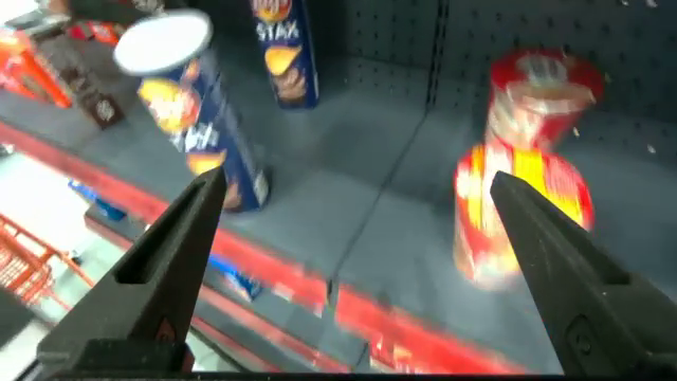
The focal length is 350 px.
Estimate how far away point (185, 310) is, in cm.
9.1
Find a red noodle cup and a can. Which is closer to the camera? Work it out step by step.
Red noodle cup: pixel (546, 84), depth ≈ 35.7 cm
Can: pixel (294, 68), depth ≈ 46.2 cm
Depths: 35.7 < 46.2
Closer: red noodle cup
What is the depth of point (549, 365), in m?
0.286
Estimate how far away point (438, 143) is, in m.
0.459
